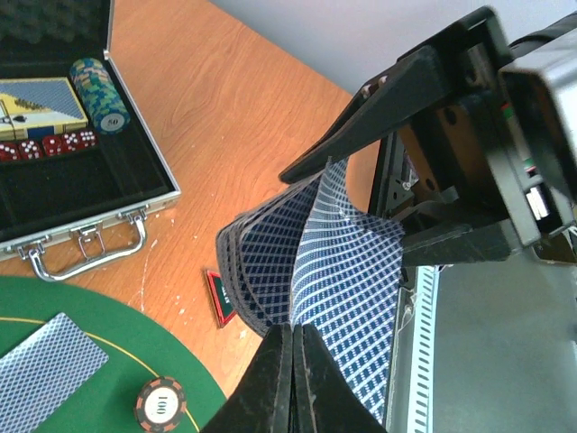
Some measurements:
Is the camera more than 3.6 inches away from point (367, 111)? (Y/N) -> Y
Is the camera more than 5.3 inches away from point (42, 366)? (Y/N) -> Y
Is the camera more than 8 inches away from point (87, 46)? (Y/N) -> Y
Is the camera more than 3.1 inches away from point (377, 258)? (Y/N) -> Y
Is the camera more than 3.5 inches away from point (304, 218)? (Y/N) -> Y
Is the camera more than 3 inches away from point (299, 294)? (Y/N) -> Y
